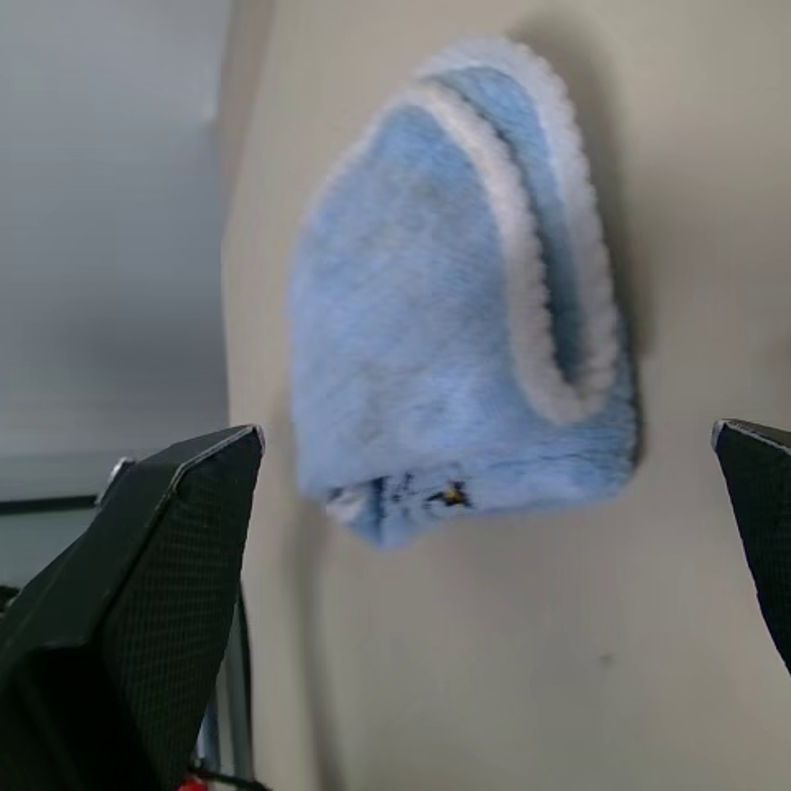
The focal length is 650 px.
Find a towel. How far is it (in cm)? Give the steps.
Location: (462, 366)
Endpoints: (394, 100), (485, 513)
Size in the image = √((485 − 394)² + (513 − 100)²) = 423 px
Actual size ≈ 11.2 cm
Depth = focal length × actual size ÷ size in the image = 650 × 11.2 ÷ 423 = 17.2 cm
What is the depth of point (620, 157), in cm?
14.0
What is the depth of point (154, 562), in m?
0.06
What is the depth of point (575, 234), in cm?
14.4
